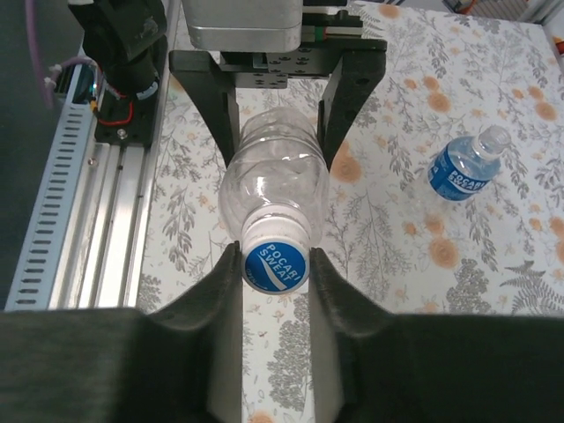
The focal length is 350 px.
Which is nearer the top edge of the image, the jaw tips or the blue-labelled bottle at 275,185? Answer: The blue-labelled bottle at 275,185 is nearer the top of the image than the jaw tips.
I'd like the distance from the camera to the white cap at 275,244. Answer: About 13.5 centimetres.
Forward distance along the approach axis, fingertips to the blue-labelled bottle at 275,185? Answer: Still 3.9 centimetres.
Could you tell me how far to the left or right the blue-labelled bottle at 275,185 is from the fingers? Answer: About 0.3 centimetres left.
